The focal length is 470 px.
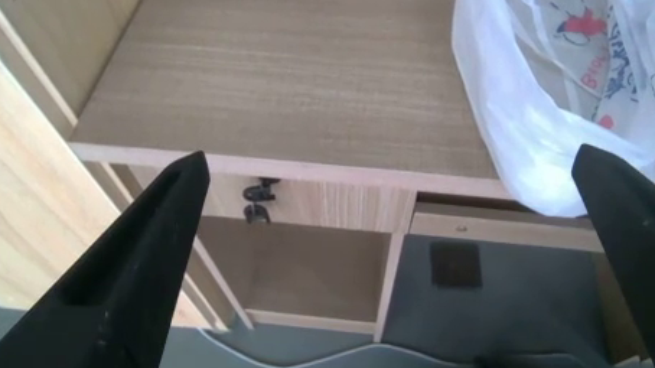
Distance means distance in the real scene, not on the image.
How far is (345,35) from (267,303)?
608mm

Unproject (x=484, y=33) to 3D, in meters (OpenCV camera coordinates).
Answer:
(0.122, -0.117, 0.369)

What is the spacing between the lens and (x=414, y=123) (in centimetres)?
43.5

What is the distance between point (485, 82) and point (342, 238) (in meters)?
0.69

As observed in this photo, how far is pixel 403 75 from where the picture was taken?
1.537 feet

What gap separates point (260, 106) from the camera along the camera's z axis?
448mm

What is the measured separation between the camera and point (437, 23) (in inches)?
20.11

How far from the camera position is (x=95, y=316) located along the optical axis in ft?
0.26

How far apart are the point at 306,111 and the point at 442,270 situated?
2.510 feet

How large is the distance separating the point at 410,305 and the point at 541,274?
31.9cm

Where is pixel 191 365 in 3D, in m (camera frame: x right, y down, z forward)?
(-0.283, 0.379, 0.999)

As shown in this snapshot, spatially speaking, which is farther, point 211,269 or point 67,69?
point 211,269

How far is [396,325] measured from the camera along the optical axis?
103.2 centimetres

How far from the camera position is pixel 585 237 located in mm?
504

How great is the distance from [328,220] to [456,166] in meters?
0.17

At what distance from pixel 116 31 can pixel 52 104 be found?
117mm

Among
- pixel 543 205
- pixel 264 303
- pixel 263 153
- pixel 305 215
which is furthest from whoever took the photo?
pixel 264 303

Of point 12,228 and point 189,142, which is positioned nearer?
point 189,142

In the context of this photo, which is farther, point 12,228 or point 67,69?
point 12,228

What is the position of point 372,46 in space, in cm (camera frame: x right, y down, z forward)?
(4.7, -14.0, 49.1)

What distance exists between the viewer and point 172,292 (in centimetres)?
10.4

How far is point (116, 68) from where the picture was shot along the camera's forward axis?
0.48m

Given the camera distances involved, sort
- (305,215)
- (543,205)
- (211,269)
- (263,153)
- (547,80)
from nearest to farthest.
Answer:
(543,205)
(263,153)
(547,80)
(305,215)
(211,269)
